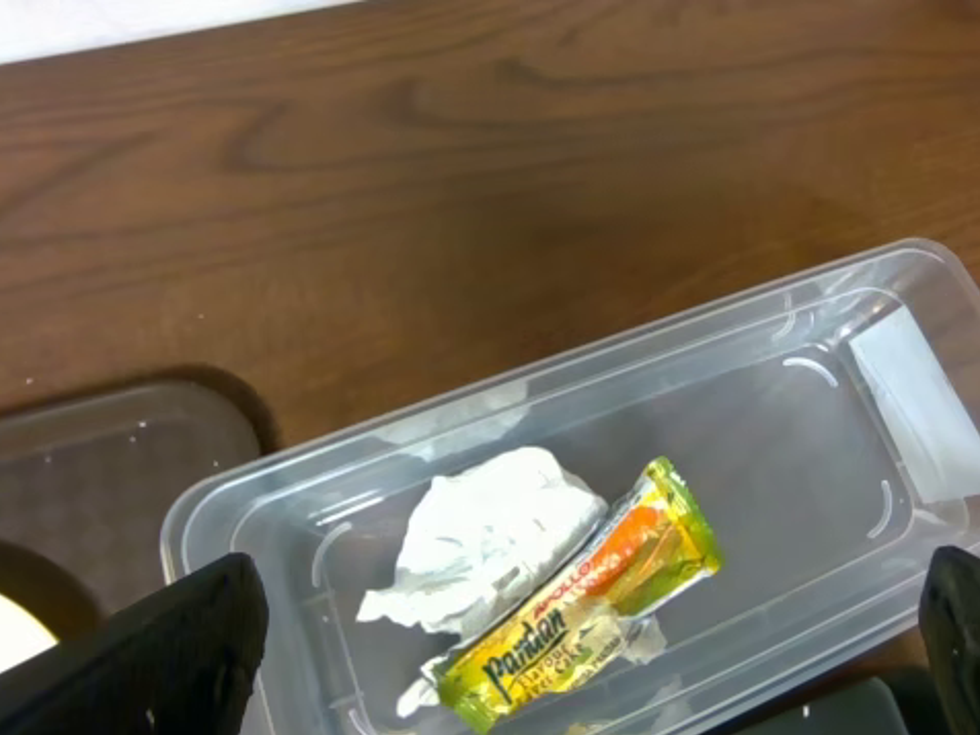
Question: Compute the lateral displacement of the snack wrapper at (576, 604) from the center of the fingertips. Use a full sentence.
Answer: The lateral move that lines the hand up with the snack wrapper at (576, 604) is 0.002 meters to the left.

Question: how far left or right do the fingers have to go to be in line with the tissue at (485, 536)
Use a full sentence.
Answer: The side offset from the fingertips to the tissue at (485, 536) works out to 0.042 meters to the left.

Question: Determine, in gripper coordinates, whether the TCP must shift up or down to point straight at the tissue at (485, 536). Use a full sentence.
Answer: In the end effector's frame, pointing straight at the tissue at (485, 536) requires the gripper to move down.

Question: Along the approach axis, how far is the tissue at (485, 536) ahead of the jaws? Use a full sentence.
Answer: Along the gripper's pointing direction, the tissue at (485, 536) lies ahead of the fingertips by 0.162 meters.

